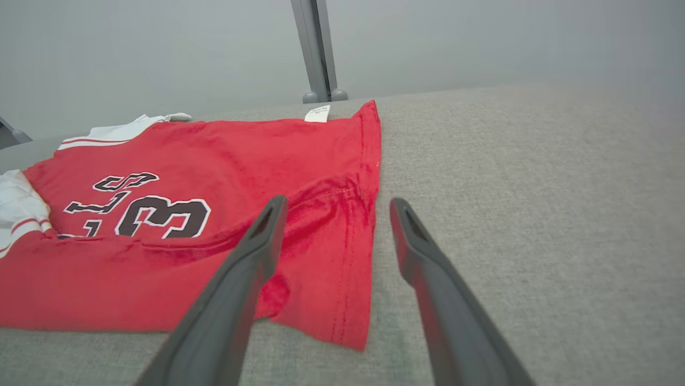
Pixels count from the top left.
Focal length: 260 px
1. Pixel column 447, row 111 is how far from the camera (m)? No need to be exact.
0.28m
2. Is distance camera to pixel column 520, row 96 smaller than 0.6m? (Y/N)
Y
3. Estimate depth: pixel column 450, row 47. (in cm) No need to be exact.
53cm
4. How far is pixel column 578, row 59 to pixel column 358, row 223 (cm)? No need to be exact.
66cm
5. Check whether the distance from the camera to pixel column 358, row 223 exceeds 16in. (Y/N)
N
